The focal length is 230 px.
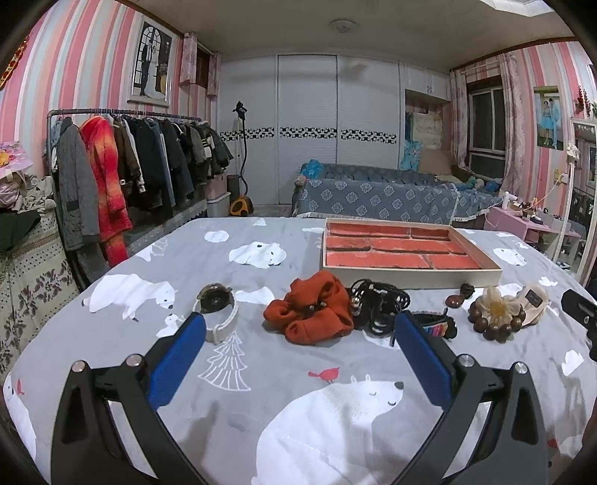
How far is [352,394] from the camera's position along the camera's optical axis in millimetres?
167

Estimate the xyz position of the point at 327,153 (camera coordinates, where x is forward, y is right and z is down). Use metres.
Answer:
(3.338, 0.435, -1.404)

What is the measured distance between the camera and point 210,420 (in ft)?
0.449

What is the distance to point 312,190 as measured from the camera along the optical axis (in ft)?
5.160

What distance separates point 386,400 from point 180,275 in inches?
13.55

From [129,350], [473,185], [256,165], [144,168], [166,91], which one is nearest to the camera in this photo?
[129,350]

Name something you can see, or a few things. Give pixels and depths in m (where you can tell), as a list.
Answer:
- clothes rack [123, 187]
- pale strap [229, 326]: 0.237 m
- orange scrunchie [312, 312]: 0.238 m
- shallow tray [410, 276]: 0.307 m
- colourful bracelet [437, 328]
- cream flower [494, 317]

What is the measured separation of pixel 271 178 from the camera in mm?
3522

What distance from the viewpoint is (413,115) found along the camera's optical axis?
300.7 cm

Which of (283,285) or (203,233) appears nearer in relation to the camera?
(283,285)

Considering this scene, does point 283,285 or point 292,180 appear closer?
point 283,285

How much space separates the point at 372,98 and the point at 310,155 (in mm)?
1389

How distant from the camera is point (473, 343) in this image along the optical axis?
197 millimetres

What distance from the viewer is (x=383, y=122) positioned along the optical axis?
3.040 m

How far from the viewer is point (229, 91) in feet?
9.708

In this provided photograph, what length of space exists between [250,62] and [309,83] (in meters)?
1.029

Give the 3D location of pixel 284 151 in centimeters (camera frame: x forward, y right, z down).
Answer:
(335.6, -22.8, -145.1)

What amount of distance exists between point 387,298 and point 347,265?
159 millimetres
